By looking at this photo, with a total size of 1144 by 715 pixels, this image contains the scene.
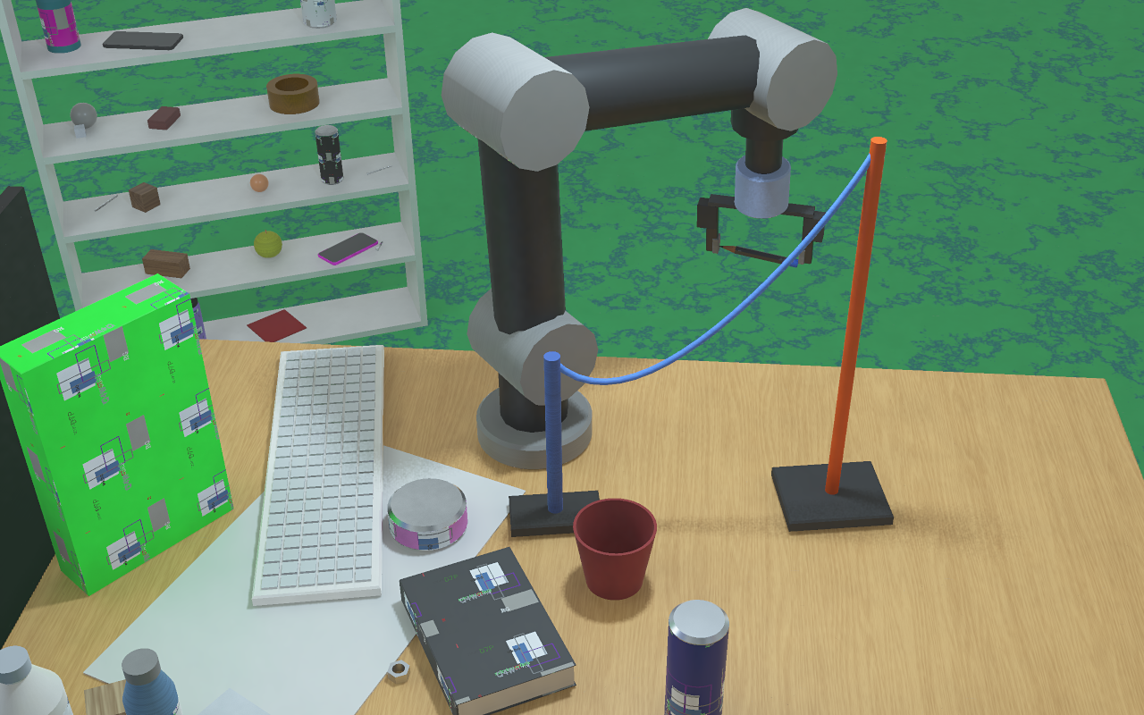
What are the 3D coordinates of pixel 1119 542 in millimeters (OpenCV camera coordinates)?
(585, 198, 1455)

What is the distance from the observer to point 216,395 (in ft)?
5.516

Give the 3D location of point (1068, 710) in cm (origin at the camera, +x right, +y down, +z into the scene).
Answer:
(46.4, 33.0, 127.3)

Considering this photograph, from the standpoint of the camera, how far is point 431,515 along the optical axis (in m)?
1.445

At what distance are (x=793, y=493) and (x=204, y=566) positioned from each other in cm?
63.8

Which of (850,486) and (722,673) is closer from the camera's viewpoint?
(722,673)

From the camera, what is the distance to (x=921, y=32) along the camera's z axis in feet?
16.375

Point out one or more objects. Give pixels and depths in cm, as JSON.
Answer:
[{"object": "keyboard", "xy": [323, 479], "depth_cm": 152.6}, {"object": "can", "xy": [696, 659], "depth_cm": 118.3}]

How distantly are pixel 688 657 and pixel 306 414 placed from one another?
0.633 m

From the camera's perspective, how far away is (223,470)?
147.6cm

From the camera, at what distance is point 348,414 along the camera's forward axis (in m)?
1.617

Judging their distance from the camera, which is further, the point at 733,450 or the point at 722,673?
the point at 733,450

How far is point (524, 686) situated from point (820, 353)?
2211mm

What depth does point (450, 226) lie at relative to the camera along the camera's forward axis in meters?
3.880

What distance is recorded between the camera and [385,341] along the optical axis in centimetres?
341.8

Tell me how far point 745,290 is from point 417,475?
2.165 m

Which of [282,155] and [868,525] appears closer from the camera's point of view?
[868,525]

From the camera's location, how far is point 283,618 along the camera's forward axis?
4.509 feet
